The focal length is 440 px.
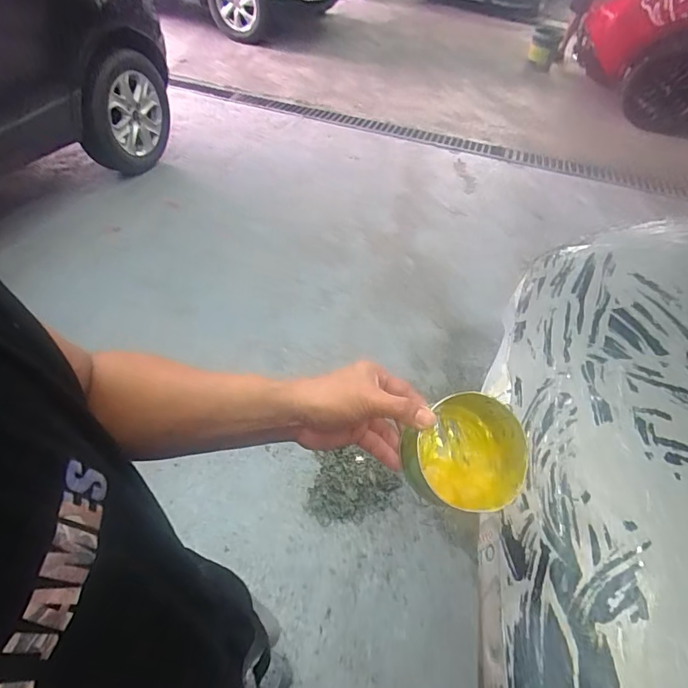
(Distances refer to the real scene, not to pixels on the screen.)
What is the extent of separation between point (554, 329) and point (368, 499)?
3.073ft

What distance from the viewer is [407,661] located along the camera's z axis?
1.19 m

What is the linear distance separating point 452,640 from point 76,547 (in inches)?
50.10

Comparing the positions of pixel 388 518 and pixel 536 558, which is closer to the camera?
pixel 536 558

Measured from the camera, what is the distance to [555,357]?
0.64 meters

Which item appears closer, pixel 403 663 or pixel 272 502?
pixel 403 663

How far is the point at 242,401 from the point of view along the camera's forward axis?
1.304 ft

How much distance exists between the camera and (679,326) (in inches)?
26.30

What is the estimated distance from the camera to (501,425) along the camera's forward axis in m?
0.43

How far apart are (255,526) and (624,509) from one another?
1119mm

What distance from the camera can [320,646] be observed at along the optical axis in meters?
1.16

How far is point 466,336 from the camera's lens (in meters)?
1.92

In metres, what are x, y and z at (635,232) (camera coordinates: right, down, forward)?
(0.613, -0.234, 0.930)

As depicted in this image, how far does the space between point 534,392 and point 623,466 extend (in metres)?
0.14

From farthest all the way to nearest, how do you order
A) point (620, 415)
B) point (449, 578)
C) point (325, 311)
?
1. point (325, 311)
2. point (449, 578)
3. point (620, 415)

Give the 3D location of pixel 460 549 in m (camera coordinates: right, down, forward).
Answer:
(0.356, 0.628, 1.350)

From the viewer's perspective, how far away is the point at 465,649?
3.911ft

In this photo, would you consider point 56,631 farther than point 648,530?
No

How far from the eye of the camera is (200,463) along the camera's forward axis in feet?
4.78

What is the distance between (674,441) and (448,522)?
3.155 feet

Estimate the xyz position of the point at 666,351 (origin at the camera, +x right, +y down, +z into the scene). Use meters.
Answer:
(0.457, 0.011, 0.626)

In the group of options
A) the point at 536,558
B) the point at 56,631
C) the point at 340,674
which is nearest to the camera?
the point at 56,631

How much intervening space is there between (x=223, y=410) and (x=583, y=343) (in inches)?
20.70
